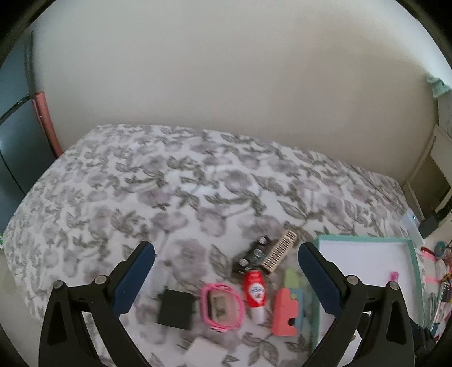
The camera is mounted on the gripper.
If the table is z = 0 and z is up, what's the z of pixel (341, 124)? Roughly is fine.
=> 95 millimetres
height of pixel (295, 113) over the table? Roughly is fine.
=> 85 millimetres
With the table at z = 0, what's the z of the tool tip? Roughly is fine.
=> 129 millimetres
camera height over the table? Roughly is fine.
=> 250 millimetres
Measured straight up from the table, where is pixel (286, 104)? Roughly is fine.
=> 105 millimetres
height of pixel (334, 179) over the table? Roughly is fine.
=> 0 millimetres
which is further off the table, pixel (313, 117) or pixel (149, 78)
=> pixel (149, 78)
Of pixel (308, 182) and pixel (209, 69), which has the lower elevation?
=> pixel (308, 182)
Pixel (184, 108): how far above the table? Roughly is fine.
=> 54 millimetres
